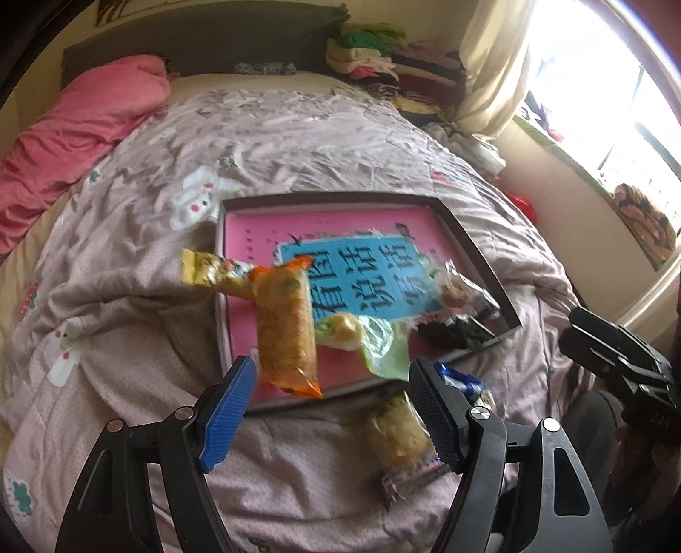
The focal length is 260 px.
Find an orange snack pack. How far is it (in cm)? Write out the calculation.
Position in the image: (287, 346)
Endpoints: (281, 266), (290, 393)
Size in pixels = sqrt((290 - 281)^2 + (393 - 266)^2) = 127 px
Physical size ≈ 9.1 cm
Distance from the camera = focal length * physical size / size in pixels = 260 * 9.1 / 127 = 18.6 cm
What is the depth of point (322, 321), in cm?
21.4
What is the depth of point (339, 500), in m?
0.149
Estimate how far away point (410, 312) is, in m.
0.262
